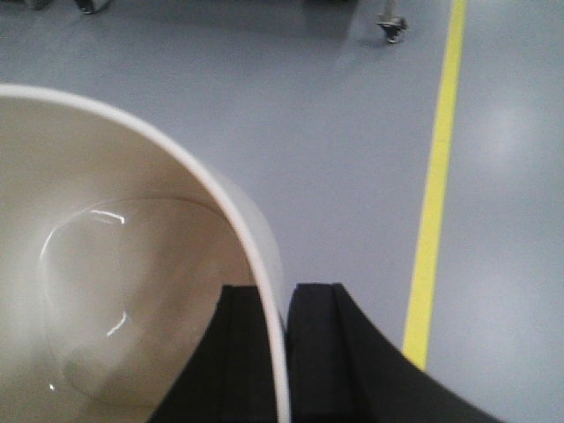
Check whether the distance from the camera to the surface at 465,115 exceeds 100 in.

No.

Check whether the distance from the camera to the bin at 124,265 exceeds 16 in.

No.

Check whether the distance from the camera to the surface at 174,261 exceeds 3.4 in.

Yes.

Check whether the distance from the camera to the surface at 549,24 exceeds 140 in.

No.

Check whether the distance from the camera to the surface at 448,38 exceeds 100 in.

No.

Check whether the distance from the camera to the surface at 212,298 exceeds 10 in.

No.

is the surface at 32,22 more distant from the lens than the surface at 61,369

Yes.

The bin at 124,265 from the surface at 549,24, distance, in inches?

83.4

